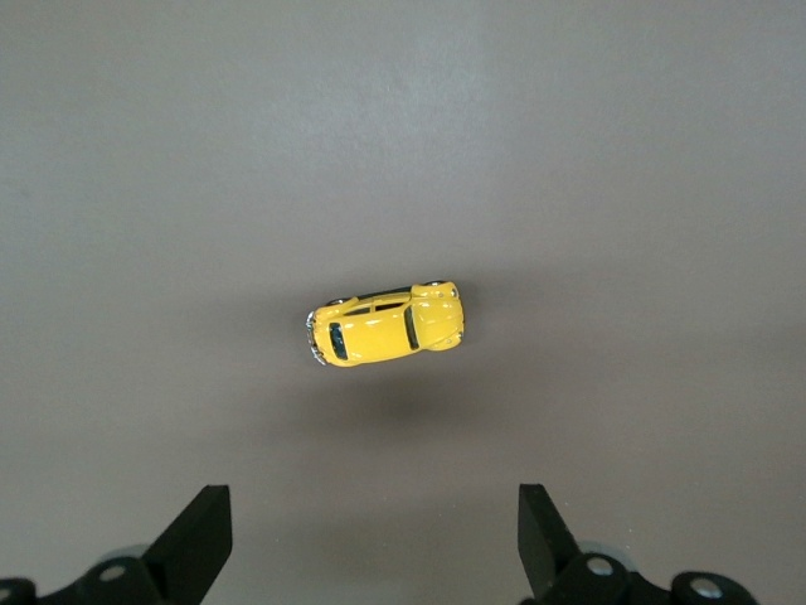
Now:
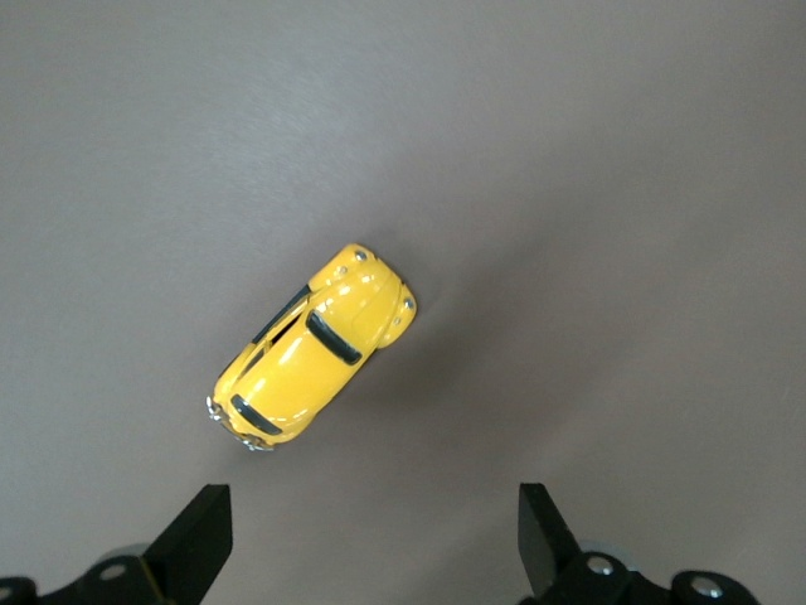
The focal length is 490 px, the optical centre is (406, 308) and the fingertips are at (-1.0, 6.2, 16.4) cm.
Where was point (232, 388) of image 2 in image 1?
[333, 317]
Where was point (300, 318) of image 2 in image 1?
[402, 305]
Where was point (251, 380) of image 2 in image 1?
[347, 320]
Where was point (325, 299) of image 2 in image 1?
[418, 303]
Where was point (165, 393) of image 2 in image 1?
[285, 293]
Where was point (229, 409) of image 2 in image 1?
[324, 326]
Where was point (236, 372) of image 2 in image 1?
[341, 309]
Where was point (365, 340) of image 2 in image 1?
[426, 341]
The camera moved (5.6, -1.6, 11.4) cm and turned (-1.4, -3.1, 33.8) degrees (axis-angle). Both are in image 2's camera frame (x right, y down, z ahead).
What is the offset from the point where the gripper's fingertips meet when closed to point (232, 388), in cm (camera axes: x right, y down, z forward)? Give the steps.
Same point in image 1: (333, 317)
Lens distortion: small
With the camera's turn undone = (333, 317) rotated by (1.4, 3.1, -33.8) degrees = (372, 337)
Parallax in x = 372 - 232 = 140 px
Pixels from centre = 372 - 406 = -34 px
Depth = (focal length * move right - pixels from centre * move ahead) / parallax = (490 * 5.6 - (-34) * 11.4) / 140 = (2744 - (-387.6)) / 140 = 3131.6 / 140 = 22.4 cm
Right of the camera = (x - centre x) * depth / focal length = (232 - 406) * 22.4 / 490 = -8.0 cm
Down from the camera = (y - centre y) * depth / focal length = (388 - 308) * 22.4 / 490 = 3.7 cm
From the fingertips = (right, down, depth) - fingertips = (-8.0, 3.7, 22.4) - (-1.0, 6.2, 16.4) = (-7.0, -2.5, 6.0) cm
If I closed now, would that point be between the fingertips? no
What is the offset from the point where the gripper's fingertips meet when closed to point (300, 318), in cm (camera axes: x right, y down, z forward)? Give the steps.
Same point in image 1: (402, 305)
Lens distortion: small
With the camera's turn undone = (402, 305) rotated by (1.4, 3.1, -33.8) degrees = (423, 289)
Parallax in x = 423 - 300 = 123 px
Pixels from centre = 423 - 406 = 17 px
Depth = (focal length * move right - pixels from centre * move ahead) / parallax = (490 * 5.6 - 17 * 11.4) / 123 = (2744 - 193.8) / 123 = 2550.2 / 123 = 20.7 cm
Right of the camera = (x - centre x) * depth / focal length = (300 - 406) * 20.7 / 490 = -4.5 cm
Down from the camera = (y - centre y) * depth / focal length = (318 - 308) * 20.7 / 490 = 0.4 cm
From the fingertips = (right, down, depth) - fingertips = (-4.5, 0.4, 20.7) - (-1.0, 6.2, 16.4) = (-3.5, -5.8, 4.3) cm
If I closed now, would that point be between the fingertips? no
